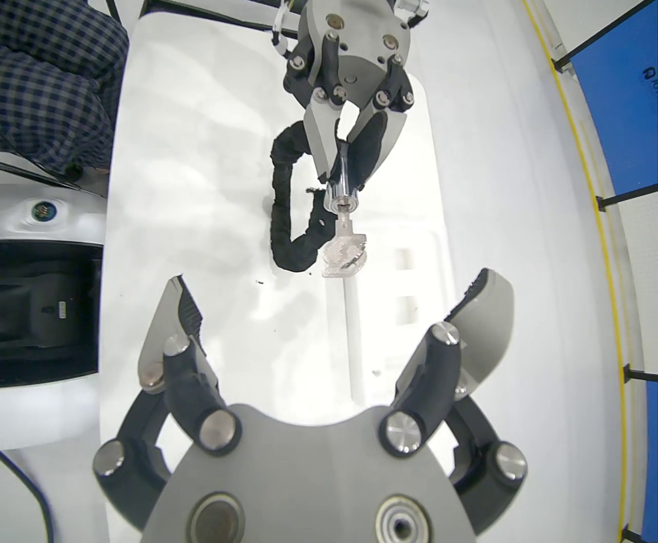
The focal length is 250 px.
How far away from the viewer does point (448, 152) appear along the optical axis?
1392mm

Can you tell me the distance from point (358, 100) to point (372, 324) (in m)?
0.316

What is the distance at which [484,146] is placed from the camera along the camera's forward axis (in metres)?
1.506

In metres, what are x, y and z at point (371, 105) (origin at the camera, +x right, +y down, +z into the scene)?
(0.035, -0.103, 0.159)

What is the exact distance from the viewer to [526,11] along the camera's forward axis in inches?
82.44

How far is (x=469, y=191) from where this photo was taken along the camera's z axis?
1.400 m

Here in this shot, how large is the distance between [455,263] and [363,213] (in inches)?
43.09

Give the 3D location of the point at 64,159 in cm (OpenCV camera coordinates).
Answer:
(-49.7, -19.5, 44.6)

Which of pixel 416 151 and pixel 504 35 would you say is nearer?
pixel 416 151

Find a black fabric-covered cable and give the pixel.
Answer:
[286, 215]

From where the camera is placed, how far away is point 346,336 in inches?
16.22

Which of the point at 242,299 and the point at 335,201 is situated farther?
the point at 242,299

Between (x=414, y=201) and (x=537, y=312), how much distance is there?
160.4cm

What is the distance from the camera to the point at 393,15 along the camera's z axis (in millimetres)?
158

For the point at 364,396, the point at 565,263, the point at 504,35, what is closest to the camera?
the point at 364,396

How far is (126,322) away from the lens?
1.044 feet

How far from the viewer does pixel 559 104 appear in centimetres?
194.4

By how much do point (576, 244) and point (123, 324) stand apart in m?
2.632
